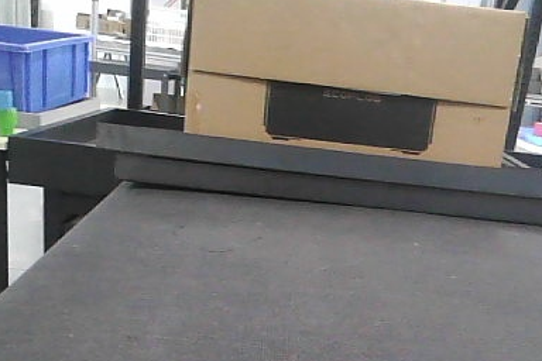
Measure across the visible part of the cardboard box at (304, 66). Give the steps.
Real span ≈ 45.1 cm
Edge pixels: (188, 52), (513, 91)
Span in pixels = √((513 − 188)² + (91 − 52)²) = 327 px
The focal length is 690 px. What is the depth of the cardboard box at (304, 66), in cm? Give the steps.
Distance from the camera = focal length × real span ÷ span in pixels = 690 × 45.1 ÷ 327 = 95.2 cm
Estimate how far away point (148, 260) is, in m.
0.69
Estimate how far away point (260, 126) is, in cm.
96.6
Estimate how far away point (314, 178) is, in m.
0.97
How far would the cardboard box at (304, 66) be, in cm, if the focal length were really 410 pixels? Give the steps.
Distance from the camera = focal length × real span ÷ span in pixels = 410 × 45.1 ÷ 327 = 56.5 cm
